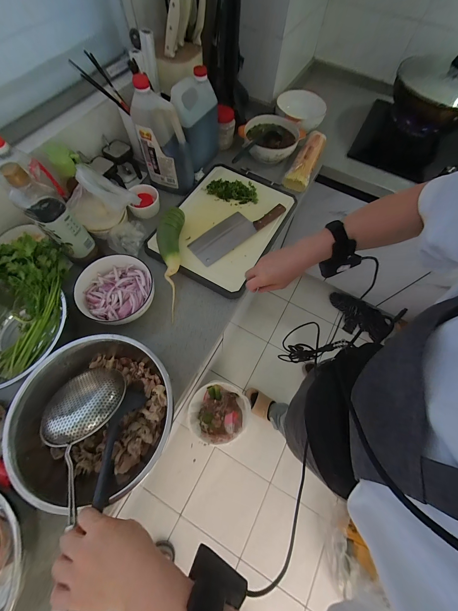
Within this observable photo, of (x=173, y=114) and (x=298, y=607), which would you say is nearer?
(x=173, y=114)

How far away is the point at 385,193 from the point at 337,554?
1.377m

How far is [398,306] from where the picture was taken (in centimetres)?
124.6

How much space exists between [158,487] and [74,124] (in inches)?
53.98

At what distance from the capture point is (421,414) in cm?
20.7

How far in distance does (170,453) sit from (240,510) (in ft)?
1.331

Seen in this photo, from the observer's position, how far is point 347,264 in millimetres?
436

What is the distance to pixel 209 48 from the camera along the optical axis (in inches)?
24.07

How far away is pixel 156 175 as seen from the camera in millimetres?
684

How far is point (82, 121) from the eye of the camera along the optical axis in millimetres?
610

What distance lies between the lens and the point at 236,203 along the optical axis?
700 mm

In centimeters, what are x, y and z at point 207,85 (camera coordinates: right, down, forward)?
(-5.7, -58.1, 61.2)

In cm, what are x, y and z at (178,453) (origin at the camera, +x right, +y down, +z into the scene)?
(-24.2, 70.4, 110.2)

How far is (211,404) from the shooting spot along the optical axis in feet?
3.505

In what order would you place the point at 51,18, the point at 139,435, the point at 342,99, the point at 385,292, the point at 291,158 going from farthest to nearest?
1. the point at 385,292
2. the point at 342,99
3. the point at 291,158
4. the point at 51,18
5. the point at 139,435

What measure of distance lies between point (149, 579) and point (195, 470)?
980 mm

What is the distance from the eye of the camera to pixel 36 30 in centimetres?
50.8

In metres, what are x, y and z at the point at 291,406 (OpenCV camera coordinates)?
(0.204, 0.332, 0.760)

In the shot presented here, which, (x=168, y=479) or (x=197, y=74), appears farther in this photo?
(x=168, y=479)

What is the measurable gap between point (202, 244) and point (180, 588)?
61.9 cm

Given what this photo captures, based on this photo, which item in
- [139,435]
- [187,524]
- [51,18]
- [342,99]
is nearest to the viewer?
[139,435]

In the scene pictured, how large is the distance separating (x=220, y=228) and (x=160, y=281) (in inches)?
9.10

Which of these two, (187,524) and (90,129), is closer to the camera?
(90,129)
